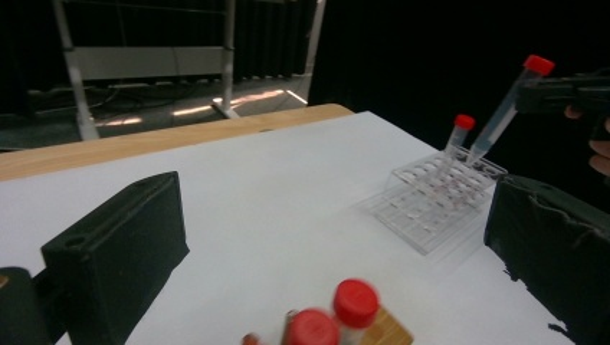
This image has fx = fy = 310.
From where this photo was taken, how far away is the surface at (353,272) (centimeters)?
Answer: 32.1 cm
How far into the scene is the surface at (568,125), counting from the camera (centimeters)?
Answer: 83.2 cm
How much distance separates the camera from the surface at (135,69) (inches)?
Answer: 61.9 in
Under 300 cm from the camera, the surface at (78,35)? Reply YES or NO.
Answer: YES
